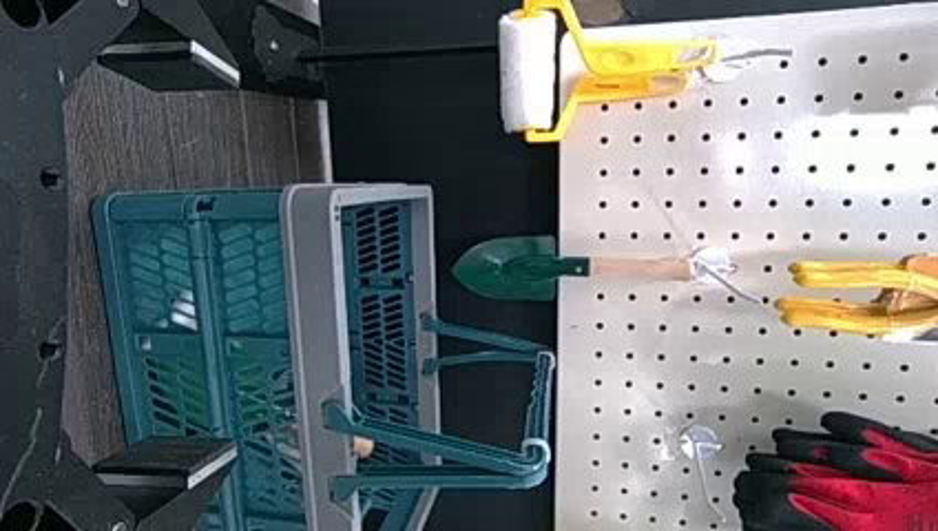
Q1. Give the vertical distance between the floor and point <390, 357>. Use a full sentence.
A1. Measured up from the floor, point <390, 357> is at 11.7cm.

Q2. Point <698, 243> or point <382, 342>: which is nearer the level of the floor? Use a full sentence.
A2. The one that's lower is point <382, 342>.

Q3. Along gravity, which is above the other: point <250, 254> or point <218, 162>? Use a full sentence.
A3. The one that's higher is point <250, 254>.

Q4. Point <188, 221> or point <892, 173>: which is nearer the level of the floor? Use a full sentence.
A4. The one that's lower is point <188, 221>.

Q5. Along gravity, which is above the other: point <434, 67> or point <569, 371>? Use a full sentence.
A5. Of point <434, 67> and point <569, 371>, point <569, 371> is higher.

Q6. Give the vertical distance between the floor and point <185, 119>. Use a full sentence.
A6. Point <185, 119> is 0.0cm above the floor.

